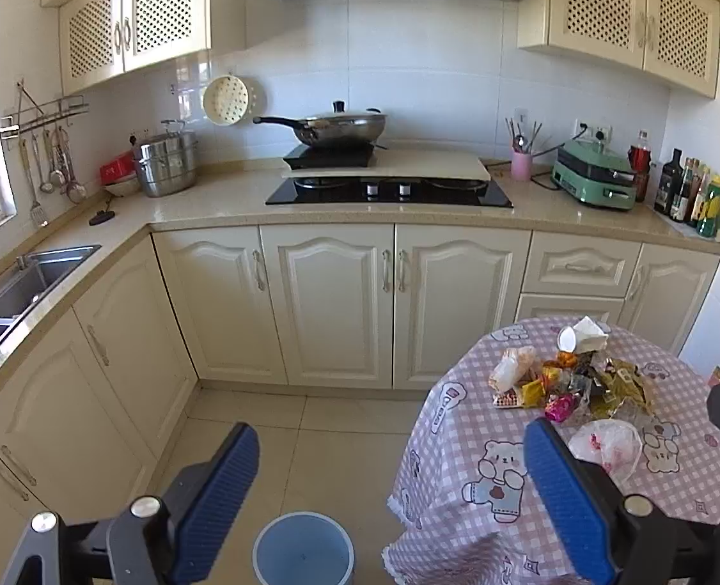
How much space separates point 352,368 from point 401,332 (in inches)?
9.76

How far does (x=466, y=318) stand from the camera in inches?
49.56

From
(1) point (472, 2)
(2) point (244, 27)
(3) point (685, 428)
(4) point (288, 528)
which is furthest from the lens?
(2) point (244, 27)

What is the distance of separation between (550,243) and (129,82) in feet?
6.25

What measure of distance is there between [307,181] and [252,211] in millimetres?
250

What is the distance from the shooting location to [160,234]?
119.4cm

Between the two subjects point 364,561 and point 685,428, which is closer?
point 685,428

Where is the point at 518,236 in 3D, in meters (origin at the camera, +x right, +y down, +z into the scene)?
(0.462, -0.169, 1.083)

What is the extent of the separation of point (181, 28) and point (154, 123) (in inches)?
23.64

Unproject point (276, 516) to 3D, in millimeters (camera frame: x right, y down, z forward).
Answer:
(-283, 715, 1104)

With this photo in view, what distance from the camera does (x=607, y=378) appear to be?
57.5 cm

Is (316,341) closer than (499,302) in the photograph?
No

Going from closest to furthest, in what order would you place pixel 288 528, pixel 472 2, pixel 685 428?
pixel 685 428 < pixel 288 528 < pixel 472 2

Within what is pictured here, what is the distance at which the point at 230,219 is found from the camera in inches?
45.21

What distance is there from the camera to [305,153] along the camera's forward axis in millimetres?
1241

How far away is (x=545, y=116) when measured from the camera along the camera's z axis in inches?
53.74

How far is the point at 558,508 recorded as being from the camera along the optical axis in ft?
0.28

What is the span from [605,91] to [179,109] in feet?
6.02

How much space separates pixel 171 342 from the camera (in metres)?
1.34

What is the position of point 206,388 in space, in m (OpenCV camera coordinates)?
(-0.683, 0.412, 1.611)

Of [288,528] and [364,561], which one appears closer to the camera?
[288,528]

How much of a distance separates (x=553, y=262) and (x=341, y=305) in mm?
694

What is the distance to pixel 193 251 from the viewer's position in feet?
4.01
